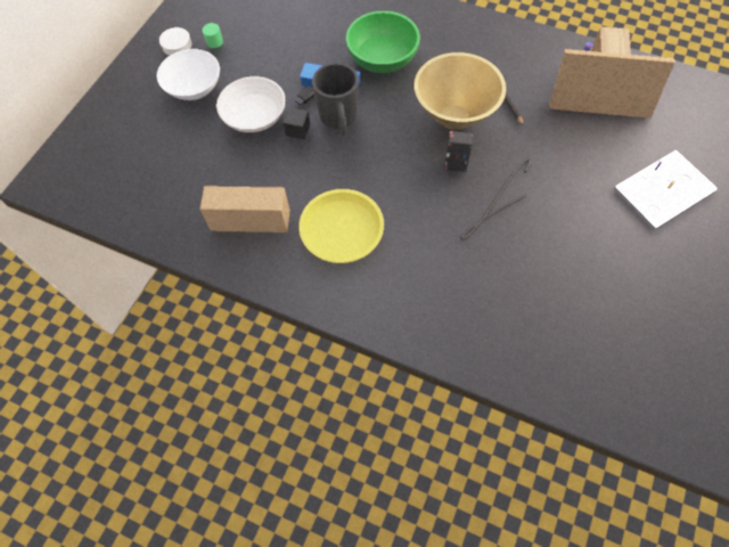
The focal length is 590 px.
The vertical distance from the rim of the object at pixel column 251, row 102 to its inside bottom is 0.02 m.
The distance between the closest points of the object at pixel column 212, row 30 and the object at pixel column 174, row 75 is 0.04 m.
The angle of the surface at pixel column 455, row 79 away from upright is 33 deg.
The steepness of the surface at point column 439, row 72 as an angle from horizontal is 61 deg.
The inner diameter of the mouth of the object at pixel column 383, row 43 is 0.12 m.
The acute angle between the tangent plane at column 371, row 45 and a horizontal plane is 1 deg.
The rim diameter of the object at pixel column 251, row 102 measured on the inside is 0.10 m.
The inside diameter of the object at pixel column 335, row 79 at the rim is 0.06 m.
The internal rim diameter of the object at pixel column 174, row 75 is 0.10 m.
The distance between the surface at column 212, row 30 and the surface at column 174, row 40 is 0.07 m.
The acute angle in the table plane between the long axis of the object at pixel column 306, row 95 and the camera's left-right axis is 50 deg.
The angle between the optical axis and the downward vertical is 26 deg.
